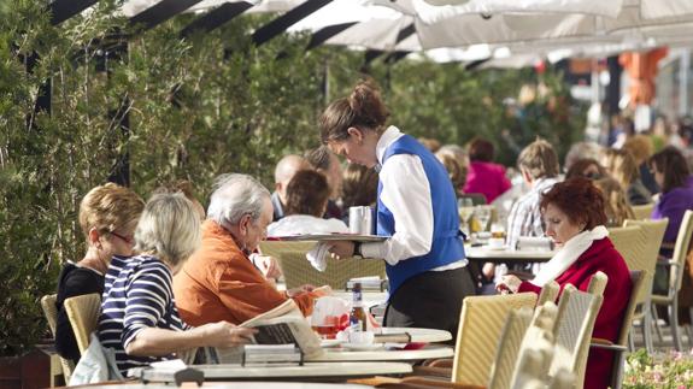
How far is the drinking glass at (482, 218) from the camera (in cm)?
2213.8
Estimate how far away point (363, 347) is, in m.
10.818
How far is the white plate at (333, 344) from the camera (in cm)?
1089.4
